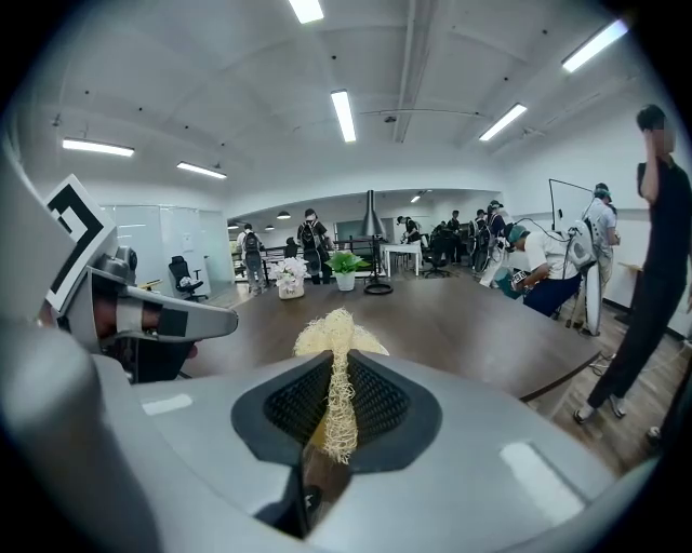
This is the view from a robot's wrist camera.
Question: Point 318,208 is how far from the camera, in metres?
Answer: Approximately 4.430 m

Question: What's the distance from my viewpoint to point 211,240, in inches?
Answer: Approximately 150.8 in

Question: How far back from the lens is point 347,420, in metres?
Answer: Approximately 0.091 m

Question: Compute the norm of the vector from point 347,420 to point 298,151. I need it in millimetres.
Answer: Approximately 4713 mm

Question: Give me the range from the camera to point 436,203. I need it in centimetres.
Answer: Approximately 418.6 cm

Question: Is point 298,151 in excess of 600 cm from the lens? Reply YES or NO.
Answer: NO

